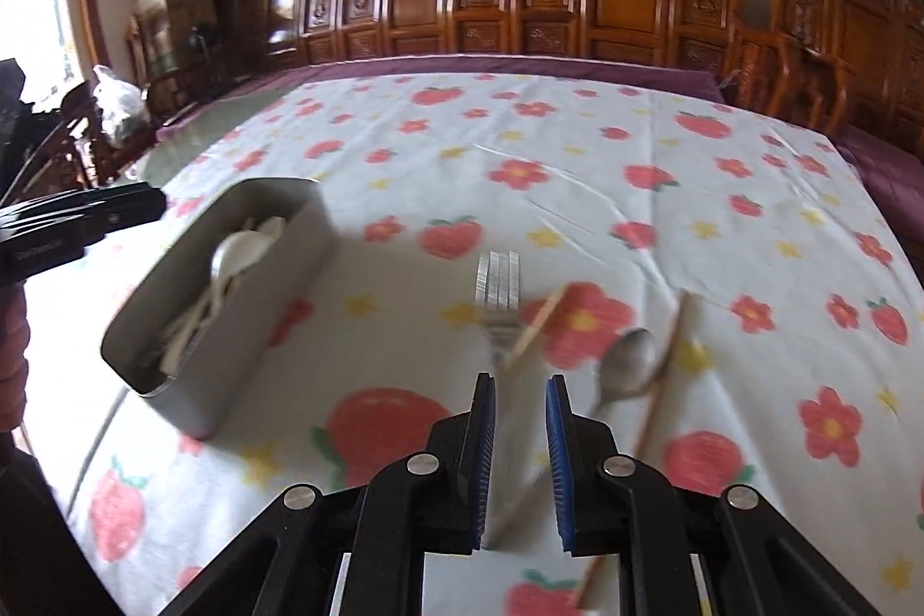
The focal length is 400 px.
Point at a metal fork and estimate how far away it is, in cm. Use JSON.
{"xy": [498, 268], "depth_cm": 27.8}
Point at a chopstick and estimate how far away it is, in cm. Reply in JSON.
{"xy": [658, 386], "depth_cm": 21.4}
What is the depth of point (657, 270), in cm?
27.8
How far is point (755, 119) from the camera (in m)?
0.50
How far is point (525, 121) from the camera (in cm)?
45.5
